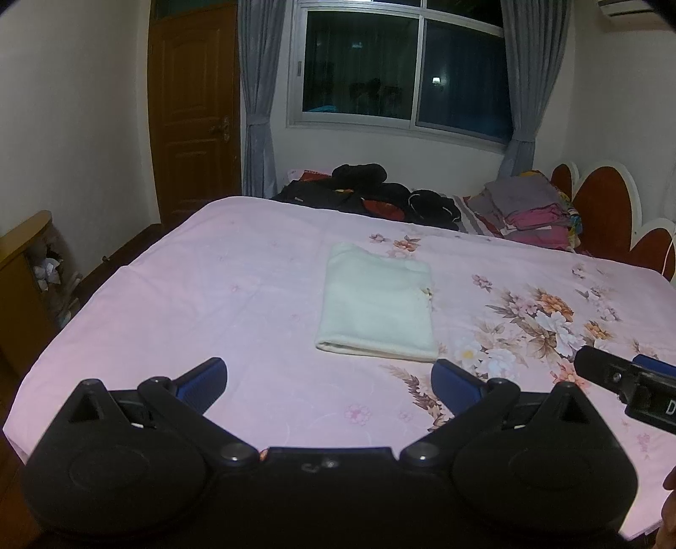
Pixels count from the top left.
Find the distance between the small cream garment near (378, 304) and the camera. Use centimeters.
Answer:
49.7 centimetres
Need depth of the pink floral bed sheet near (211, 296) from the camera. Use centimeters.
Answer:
51.6 centimetres
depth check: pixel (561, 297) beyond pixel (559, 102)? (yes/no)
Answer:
no
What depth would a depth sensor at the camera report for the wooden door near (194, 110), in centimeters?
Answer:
199.2 centimetres
